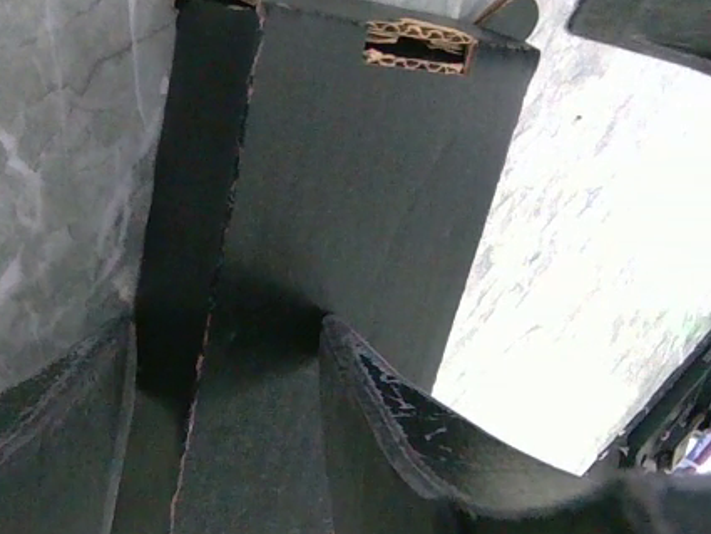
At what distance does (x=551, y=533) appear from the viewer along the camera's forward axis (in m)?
0.04

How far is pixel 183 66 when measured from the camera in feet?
0.41

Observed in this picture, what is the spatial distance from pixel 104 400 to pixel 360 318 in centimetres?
5.8

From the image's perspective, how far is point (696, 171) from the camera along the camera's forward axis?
347 millimetres

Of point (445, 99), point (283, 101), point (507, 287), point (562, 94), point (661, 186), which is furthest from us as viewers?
point (661, 186)

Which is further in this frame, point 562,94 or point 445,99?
point 562,94

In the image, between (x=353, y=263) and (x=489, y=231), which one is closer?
(x=353, y=263)

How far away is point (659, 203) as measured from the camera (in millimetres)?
331

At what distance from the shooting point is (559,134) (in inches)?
9.58

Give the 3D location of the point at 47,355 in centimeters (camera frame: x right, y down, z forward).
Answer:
(-6.1, 1.8, 13.6)

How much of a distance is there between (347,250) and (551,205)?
0.14 metres

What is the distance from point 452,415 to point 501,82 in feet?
0.28

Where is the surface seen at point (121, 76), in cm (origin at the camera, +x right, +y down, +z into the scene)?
(-4.2, -3.4, 12.3)

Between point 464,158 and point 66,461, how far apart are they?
0.338 ft

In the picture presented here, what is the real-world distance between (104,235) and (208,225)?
0.081 ft

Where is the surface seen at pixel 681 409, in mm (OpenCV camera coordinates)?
(194, 85, 470)

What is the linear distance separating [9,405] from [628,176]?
258mm

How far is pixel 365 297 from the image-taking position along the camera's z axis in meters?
0.16

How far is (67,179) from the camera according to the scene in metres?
0.12

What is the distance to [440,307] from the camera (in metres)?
0.18

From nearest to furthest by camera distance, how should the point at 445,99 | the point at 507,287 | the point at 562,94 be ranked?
the point at 445,99, the point at 562,94, the point at 507,287

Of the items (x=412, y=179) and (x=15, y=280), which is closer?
(x=15, y=280)

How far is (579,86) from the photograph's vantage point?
24.0cm
